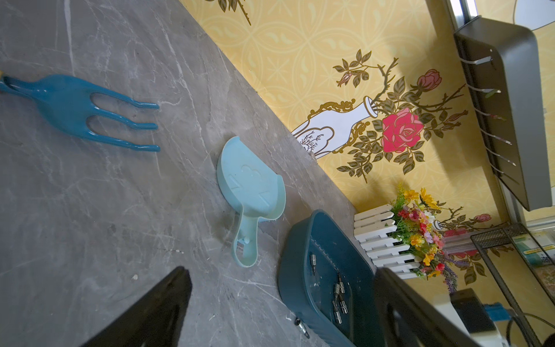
Question: How far back is point (439,91) relative to point (150,67), as seen by the camera in centimetres?
Answer: 17.1 cm

Question: What's the distance from my viewpoint to point (152,280) in centimetres?
Answer: 19.1 cm

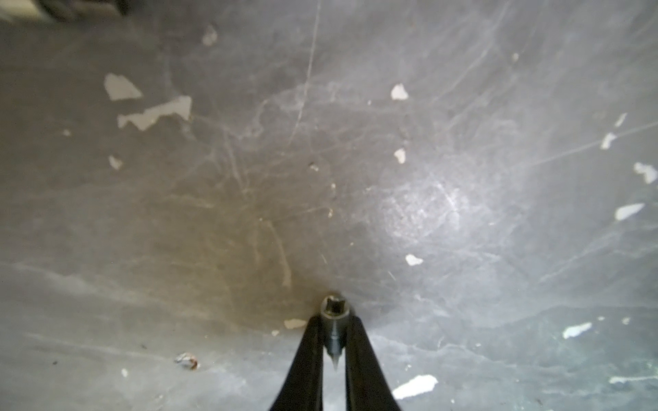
Question: What's the distance from my viewpoint to point (149,306) in centimetres?
Answer: 9.2 cm

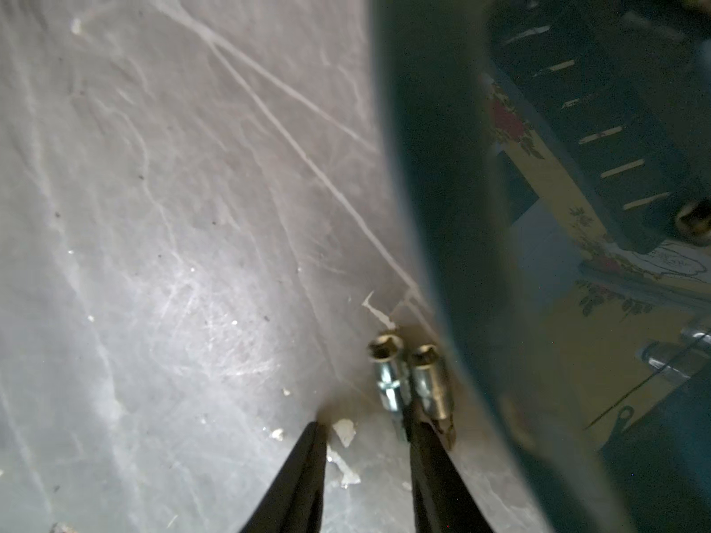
Question: What's the distance from my viewpoint to point (174,476) in centimetres?
Answer: 10.2 cm

